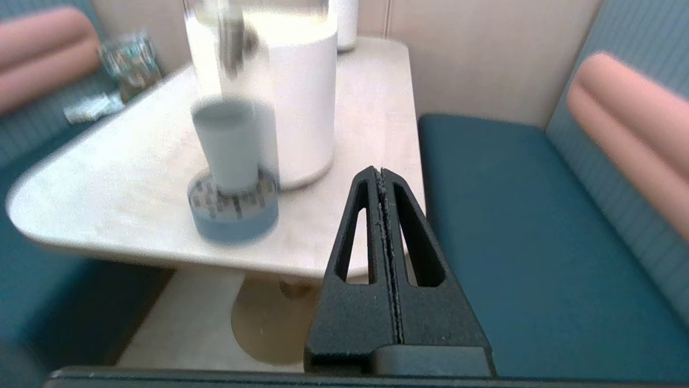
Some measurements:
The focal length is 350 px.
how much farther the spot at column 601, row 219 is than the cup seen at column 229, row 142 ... 53.1 centimetres.
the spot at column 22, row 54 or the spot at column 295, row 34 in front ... The spot at column 295, row 34.
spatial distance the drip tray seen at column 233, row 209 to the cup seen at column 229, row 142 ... 8.7 centimetres.
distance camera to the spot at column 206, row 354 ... 108.7 centimetres.
